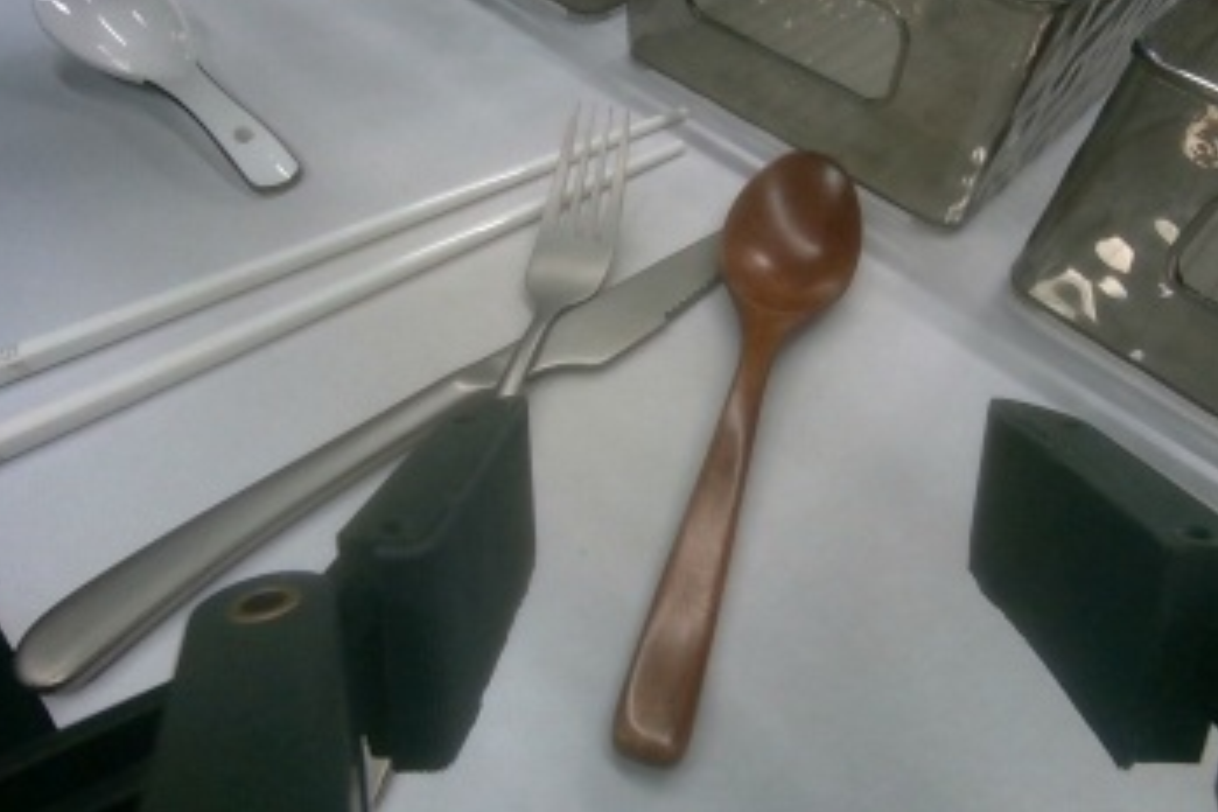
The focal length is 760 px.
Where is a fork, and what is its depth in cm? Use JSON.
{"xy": [575, 246], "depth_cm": 22.8}
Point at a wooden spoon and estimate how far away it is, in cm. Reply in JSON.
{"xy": [792, 232], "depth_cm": 21.9}
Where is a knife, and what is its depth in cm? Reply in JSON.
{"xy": [89, 628], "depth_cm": 15.6}
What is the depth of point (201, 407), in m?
0.195
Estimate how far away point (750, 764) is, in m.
0.153
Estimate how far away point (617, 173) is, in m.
0.231
